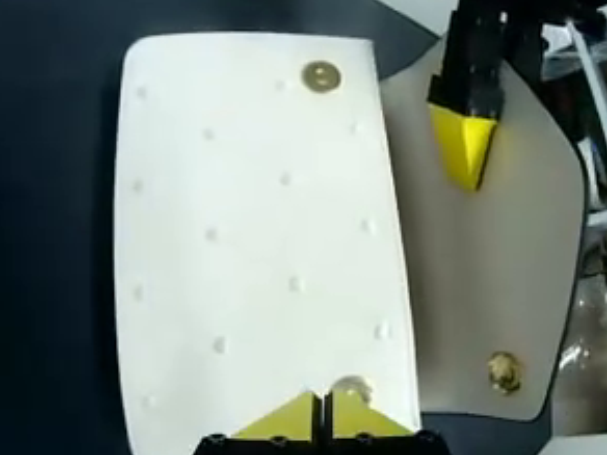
Q1. Distance between the surface at 497,144 and the white panel at 244,250 please
[inches] Round it.
A1. 5 inches

Q2. Camera distance of the white panel at 244,250? [inches] Round it.
A2. 7 inches

Q3. What's the distance from my viewpoint to the surface at 71,28? [inches] Round it.
A3. 8 inches

Q4. Estimate depth: the surface at 497,144. [inches] Round it.
A4. 7 inches

